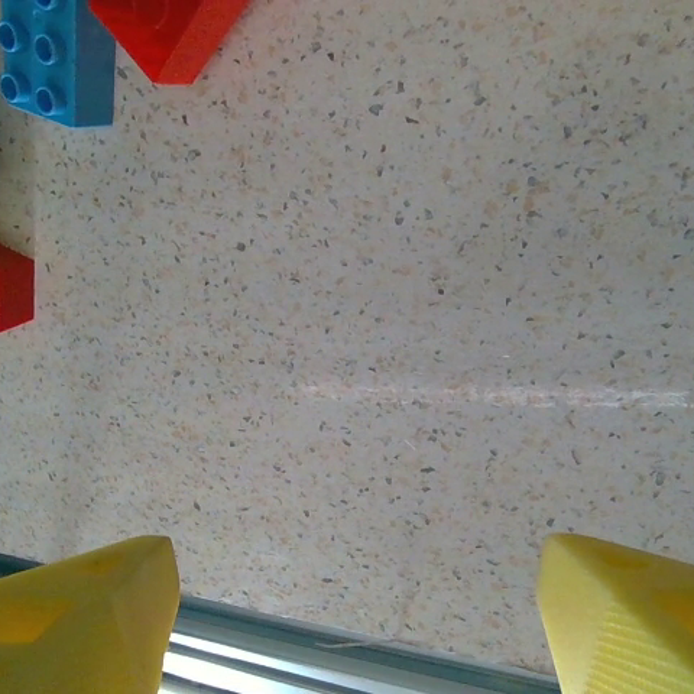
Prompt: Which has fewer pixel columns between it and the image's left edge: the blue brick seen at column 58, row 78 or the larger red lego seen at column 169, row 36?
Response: the blue brick

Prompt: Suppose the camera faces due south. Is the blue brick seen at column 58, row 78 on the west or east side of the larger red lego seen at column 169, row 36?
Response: east

